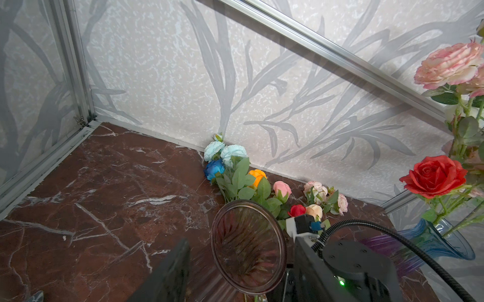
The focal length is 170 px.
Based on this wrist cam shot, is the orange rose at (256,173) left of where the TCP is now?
no
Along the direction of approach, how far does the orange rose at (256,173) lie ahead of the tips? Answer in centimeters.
Still 36.8cm.
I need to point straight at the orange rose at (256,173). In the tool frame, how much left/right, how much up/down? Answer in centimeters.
The gripper should go 5.1cm to the right and 20.1cm down.
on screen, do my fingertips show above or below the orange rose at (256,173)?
In the picture, the fingertips are below the orange rose at (256,173).
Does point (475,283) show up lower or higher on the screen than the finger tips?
In the picture, point (475,283) appears lower than the finger tips.
